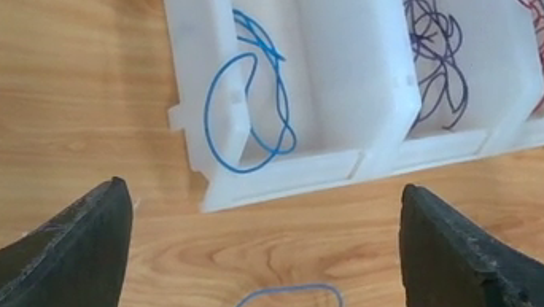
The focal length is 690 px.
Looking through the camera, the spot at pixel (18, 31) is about 37 centimeters away.
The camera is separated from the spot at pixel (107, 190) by 13 centimeters.
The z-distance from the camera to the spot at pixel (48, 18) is 38 centimeters.
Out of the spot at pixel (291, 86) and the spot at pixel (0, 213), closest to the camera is the spot at pixel (0, 213).
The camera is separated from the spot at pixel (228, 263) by 43 centimeters.
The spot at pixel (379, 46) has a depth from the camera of 41 centimeters.
